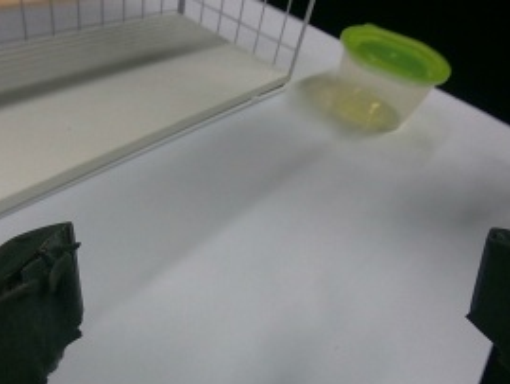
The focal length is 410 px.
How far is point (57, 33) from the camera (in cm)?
36.1
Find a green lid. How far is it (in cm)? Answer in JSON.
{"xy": [384, 52], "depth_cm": 37.8}
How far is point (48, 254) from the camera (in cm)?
7.8
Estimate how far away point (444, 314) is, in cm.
24.7
